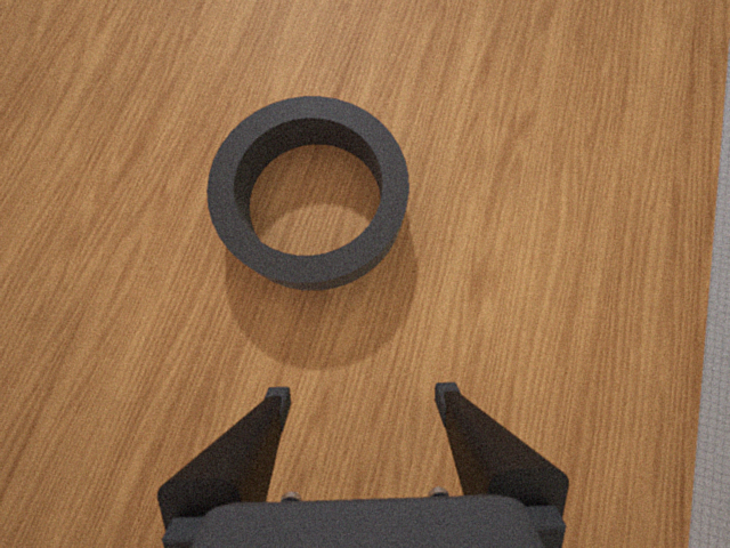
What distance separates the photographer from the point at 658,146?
19.7cm

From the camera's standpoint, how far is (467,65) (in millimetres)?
210

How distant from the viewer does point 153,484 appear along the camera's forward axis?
0.160 meters

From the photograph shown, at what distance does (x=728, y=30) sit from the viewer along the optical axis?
21.5 cm

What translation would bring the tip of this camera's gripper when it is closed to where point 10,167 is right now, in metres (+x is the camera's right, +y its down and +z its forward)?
(-0.211, -0.114, 0.058)

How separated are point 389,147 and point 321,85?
0.251ft

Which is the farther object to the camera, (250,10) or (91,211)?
(250,10)

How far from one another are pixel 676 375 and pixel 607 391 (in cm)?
3.8

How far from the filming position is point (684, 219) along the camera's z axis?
187 mm

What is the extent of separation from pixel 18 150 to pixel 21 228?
0.052 meters

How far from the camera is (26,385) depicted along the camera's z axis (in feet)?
0.556

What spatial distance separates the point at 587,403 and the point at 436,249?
0.110m

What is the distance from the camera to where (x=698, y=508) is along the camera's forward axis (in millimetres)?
722

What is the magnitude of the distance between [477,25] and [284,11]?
0.421ft

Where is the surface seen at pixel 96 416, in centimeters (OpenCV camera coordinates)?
(-13.6, 7.2, 16.6)

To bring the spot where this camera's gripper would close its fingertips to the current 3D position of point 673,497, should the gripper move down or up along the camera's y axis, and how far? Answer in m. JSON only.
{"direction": "down", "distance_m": 0.057}

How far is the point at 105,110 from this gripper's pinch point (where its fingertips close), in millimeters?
231

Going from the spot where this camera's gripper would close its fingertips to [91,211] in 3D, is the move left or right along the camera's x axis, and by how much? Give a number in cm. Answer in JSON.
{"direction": "left", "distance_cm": 15.7}

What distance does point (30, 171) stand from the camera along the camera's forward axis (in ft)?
0.640

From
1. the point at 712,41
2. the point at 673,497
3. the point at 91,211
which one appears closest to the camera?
the point at 673,497

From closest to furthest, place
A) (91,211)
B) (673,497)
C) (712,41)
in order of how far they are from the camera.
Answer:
(673,497), (91,211), (712,41)

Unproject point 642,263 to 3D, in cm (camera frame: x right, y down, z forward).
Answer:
(15.4, -0.6, 18.2)

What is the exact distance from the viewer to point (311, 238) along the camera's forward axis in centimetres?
18.6

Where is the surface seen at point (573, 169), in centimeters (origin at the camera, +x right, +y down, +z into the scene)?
(12.3, -6.2, 19.4)

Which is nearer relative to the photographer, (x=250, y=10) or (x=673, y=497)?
(x=673, y=497)

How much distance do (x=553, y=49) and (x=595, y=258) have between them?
140mm
